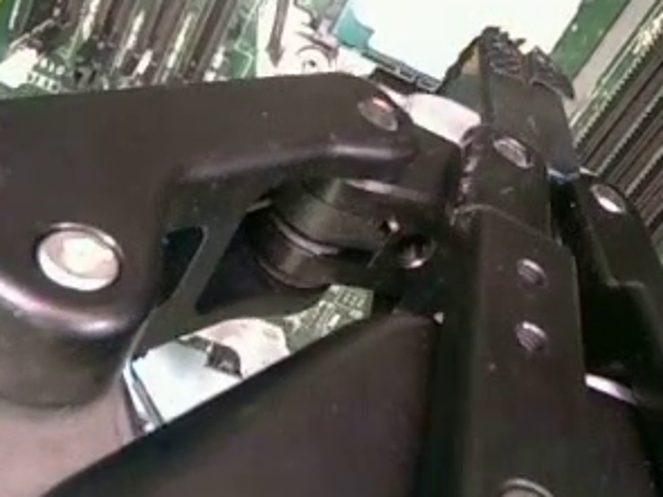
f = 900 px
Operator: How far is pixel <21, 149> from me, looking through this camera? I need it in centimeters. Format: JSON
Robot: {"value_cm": 7.9}
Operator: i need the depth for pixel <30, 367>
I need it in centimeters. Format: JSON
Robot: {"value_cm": 6.9}
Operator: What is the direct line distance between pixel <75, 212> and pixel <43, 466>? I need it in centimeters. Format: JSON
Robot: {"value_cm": 2.0}
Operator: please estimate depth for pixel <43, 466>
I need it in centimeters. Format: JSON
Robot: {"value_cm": 6.7}
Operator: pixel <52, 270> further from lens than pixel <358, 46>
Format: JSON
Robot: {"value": false}
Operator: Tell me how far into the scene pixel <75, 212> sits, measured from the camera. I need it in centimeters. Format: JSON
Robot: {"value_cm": 7.6}
